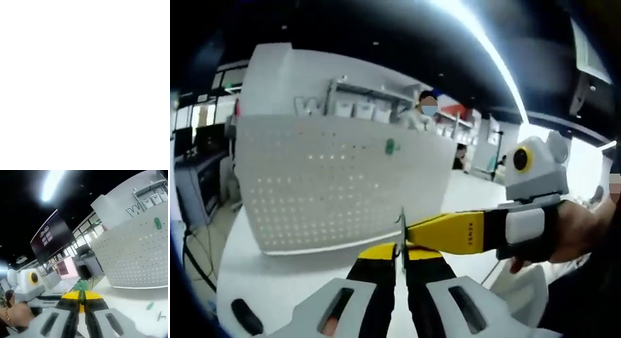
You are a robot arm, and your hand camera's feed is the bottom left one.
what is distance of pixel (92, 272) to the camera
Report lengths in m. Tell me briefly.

In camera coordinates, pixel (92, 272) has a depth of 2.767 metres.

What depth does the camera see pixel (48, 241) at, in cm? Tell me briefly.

The depth of pixel (48, 241) is 66.8 centimetres.

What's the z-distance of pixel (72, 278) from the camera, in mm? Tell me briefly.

From where the picture was taken, pixel (72, 278) is about 736 millimetres away.

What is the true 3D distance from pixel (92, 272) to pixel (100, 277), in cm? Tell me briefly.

A straight line from pixel (92, 272) to pixel (100, 277) would be 38.8 centimetres long.

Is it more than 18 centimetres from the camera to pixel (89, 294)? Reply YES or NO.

NO

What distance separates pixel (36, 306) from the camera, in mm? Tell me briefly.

The distance between the lens and pixel (36, 306) is 87 millimetres.

